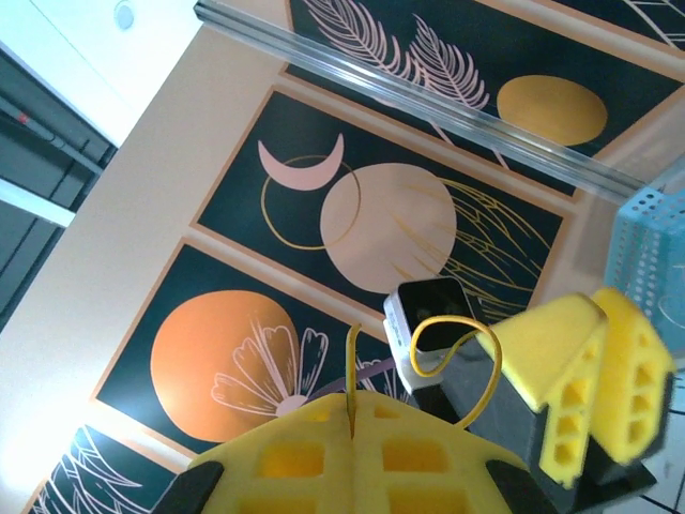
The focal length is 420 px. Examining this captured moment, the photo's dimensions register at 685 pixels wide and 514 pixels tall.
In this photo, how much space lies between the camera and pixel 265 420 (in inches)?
28.23

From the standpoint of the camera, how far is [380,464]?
6.5 centimetres

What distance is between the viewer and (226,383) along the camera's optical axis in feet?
2.390

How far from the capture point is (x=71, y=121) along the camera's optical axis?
2.470m

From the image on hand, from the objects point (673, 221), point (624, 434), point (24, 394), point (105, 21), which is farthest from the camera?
point (105, 21)

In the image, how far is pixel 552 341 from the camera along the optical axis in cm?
14.2

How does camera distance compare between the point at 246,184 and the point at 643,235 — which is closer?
the point at 643,235

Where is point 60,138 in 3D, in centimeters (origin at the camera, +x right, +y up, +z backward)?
(-165.3, 72.0, -245.5)

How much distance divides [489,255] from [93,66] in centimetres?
207.7

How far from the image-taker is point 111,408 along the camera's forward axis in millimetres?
719

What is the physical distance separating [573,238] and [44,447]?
0.994m

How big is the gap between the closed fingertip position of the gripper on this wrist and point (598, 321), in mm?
95

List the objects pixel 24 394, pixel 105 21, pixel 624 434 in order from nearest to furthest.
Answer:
pixel 624 434
pixel 24 394
pixel 105 21

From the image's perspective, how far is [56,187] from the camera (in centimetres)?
260.4

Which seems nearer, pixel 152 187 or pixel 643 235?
pixel 643 235

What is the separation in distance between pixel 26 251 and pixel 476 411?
310.5cm

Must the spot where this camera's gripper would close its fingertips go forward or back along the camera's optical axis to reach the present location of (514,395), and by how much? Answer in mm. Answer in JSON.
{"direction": "forward", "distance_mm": 50}

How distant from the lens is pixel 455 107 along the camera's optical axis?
0.794 metres

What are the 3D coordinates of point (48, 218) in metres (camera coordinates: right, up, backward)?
(-1.483, 0.215, -2.116)

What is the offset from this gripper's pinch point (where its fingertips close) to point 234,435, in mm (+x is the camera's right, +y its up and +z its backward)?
(-184, -260, -619)

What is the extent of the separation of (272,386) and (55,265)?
45.3cm

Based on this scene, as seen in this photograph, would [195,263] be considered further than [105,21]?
No

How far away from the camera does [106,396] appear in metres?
0.722

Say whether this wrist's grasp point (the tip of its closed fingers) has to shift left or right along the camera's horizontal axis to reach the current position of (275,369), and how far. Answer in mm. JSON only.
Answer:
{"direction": "left", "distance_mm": 118}

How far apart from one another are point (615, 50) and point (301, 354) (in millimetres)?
646

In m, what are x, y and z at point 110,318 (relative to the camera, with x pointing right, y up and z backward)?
(-0.411, -0.101, -0.746)

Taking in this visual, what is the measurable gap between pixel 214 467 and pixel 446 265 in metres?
0.737
